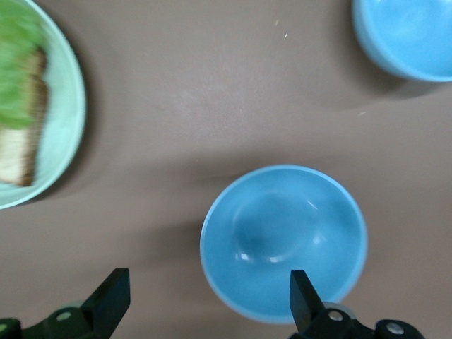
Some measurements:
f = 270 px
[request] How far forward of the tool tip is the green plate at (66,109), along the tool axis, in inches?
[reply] 3.7 inches
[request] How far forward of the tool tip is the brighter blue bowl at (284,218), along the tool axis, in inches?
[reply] 3.8 inches
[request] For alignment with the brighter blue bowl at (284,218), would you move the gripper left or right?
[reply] right
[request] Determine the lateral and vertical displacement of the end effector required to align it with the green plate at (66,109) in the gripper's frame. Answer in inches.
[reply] 5.4 inches to the left and 4.4 inches up
